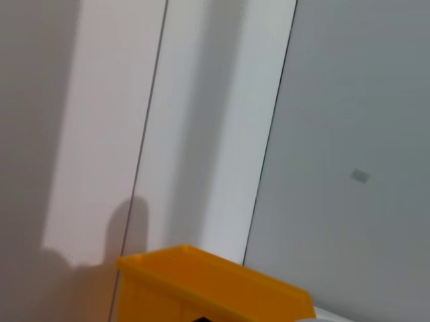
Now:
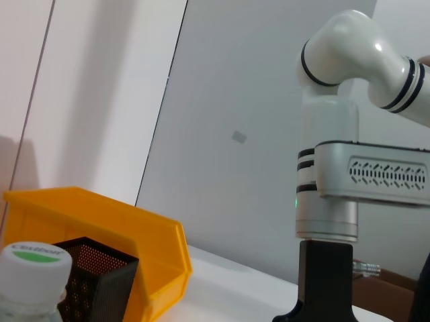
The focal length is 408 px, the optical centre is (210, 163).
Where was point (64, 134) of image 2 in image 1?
[173, 187]
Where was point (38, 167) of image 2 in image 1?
[148, 224]
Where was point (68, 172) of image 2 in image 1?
[177, 226]
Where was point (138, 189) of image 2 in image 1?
[247, 237]
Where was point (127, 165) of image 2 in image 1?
[235, 212]
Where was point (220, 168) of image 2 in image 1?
[339, 213]
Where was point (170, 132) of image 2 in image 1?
[278, 174]
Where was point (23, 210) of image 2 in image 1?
[135, 281]
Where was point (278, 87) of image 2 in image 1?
[405, 117]
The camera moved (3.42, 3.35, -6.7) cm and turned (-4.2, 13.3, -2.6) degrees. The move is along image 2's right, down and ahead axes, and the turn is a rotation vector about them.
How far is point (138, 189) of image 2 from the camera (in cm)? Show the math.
Match in image 1: (247, 237)
Lens distortion: small
Corrected for the turn = (247, 237) rotated by (4.2, -13.3, 2.6) degrees = (149, 206)
Parallax in y = 206 - 189 = 17 px
Pixels from centre = 206 - 163 = 43 px
Depth = (focal length * move down - pixels from centre * move ahead) / parallax = (408 * 3.35 - 43 * (-6.7)) / 17 = (1366.8 - (-288.1)) / 17 = 1654.9 / 17 = 97.3 cm
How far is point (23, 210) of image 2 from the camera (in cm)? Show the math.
Match in image 1: (135, 281)
Lens distortion: small
Corrected for the turn = (135, 281) rotated by (4.2, -13.3, 2.6) degrees = (28, 251)
Parallax in y = 251 - 210 = 41 px
Pixels from centre = 251 - 163 = 88 px
Depth = (focal length * move down - pixels from centre * move ahead) / parallax = (408 * 3.35 - 88 * (-6.7)) / 41 = (1366.8 - (-589.6)) / 41 = 1956.4 / 41 = 47.7 cm
